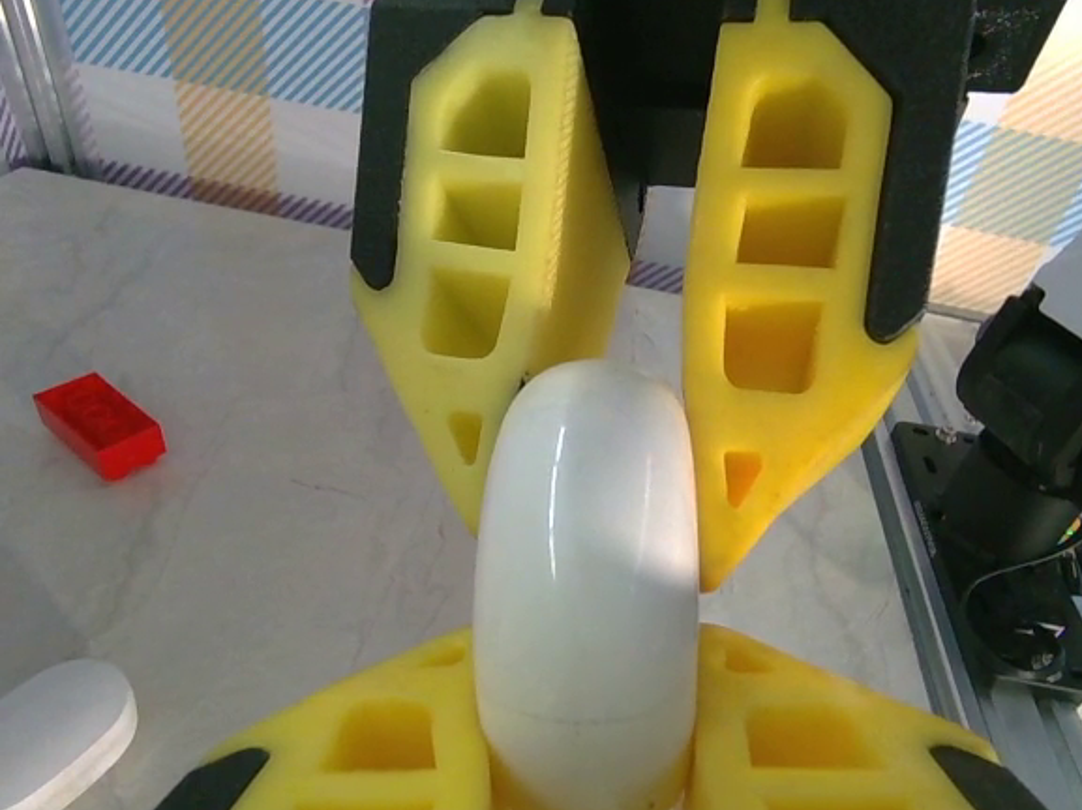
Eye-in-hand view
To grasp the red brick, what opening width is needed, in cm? 3.6 centimetres.
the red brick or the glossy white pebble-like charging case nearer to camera The glossy white pebble-like charging case.
